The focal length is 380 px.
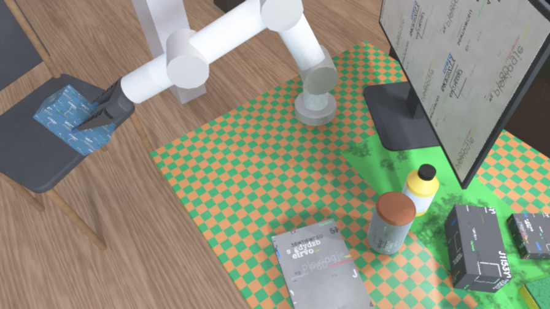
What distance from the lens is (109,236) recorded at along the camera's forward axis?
61.05 inches

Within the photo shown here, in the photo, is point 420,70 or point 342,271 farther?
point 420,70

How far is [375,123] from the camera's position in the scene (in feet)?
2.953

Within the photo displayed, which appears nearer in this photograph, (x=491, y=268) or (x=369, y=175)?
(x=491, y=268)

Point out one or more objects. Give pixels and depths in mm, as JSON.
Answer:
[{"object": "monitor", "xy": [457, 74], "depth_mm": 657}, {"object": "bottle", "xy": [422, 187], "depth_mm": 687}, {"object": "can", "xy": [390, 222], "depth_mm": 616}, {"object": "box", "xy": [476, 249], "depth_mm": 630}]

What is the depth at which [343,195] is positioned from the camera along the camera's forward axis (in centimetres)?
79.2

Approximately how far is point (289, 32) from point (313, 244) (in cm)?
40.5

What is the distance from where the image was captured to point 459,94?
65.8 cm

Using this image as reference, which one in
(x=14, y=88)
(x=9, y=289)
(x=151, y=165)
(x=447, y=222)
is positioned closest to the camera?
(x=447, y=222)

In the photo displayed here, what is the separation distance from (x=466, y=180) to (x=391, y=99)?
339 mm

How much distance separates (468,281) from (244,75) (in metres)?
1.719

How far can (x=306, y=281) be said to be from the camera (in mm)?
657

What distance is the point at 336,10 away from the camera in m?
2.505

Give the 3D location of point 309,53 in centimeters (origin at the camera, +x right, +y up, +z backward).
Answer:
(7.1, 20.6, -77.2)

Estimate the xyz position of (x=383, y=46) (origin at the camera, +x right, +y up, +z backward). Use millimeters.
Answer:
(641, 641, -2234)

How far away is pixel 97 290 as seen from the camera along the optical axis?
1411 mm

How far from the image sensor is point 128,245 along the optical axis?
4.986 ft

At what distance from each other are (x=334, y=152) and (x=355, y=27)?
1.741 metres
